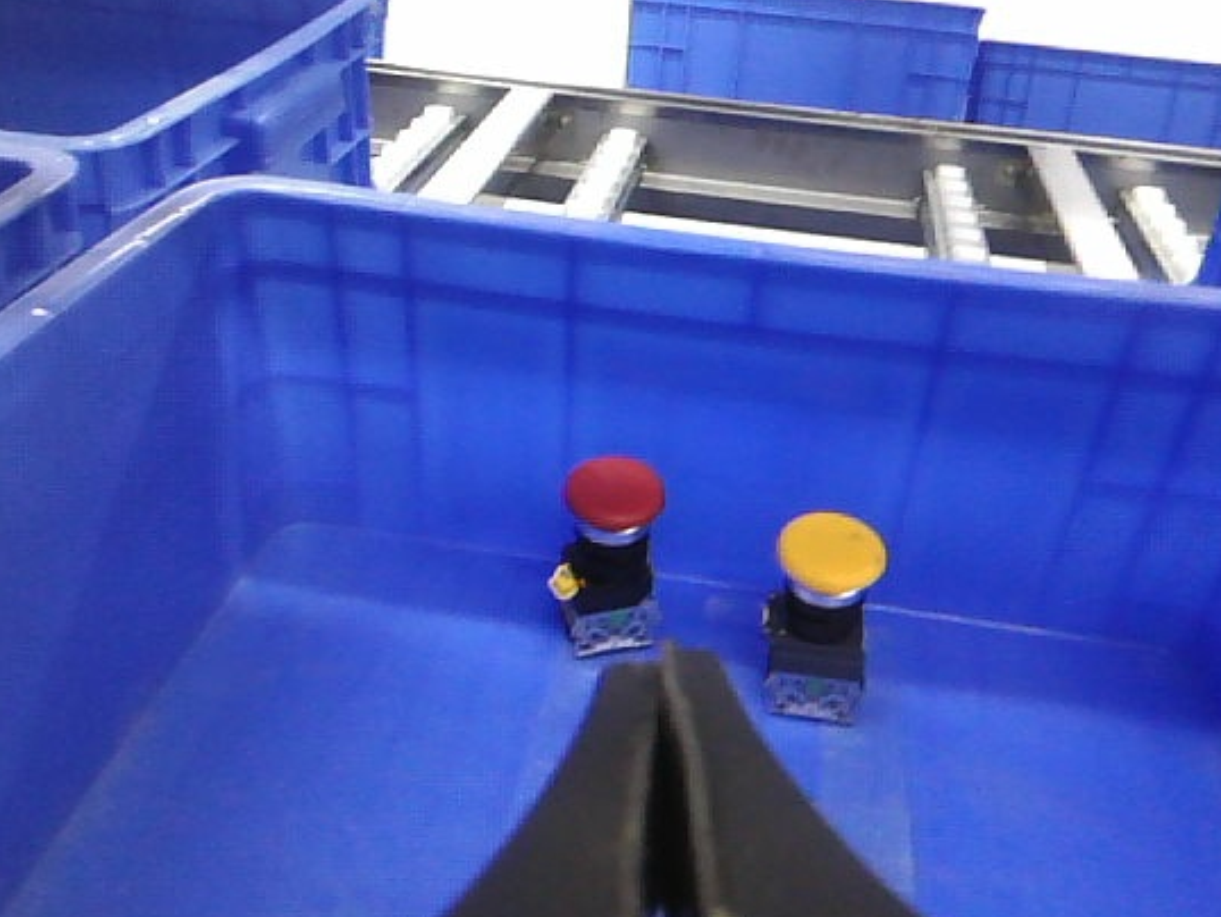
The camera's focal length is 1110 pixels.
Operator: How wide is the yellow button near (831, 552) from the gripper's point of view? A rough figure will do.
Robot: 37 mm.
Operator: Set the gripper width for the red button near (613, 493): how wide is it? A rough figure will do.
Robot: 37 mm.
